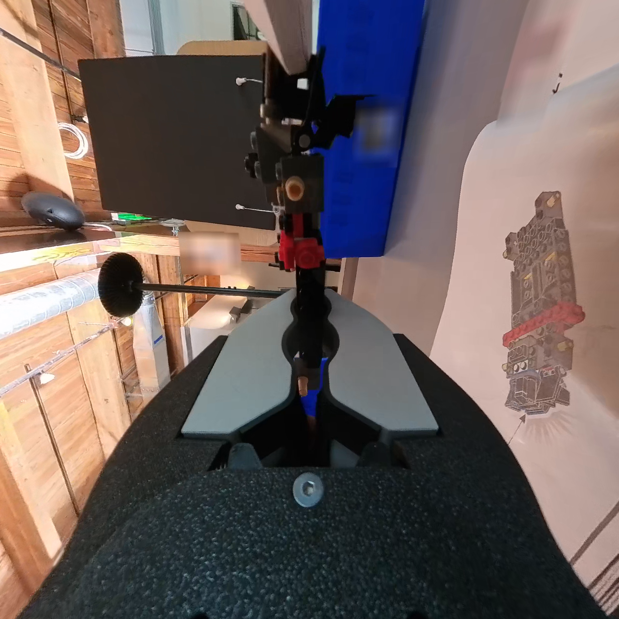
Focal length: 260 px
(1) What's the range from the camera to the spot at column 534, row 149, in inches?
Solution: 4.5 inches
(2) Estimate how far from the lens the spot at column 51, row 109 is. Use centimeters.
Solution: 235.8 centimeters
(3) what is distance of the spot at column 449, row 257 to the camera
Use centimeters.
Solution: 18.7 centimeters
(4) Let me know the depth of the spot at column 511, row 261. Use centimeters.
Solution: 12.7 centimeters
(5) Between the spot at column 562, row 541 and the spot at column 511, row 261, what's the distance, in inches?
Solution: 4.5 inches
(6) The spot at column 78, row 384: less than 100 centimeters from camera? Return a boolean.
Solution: false
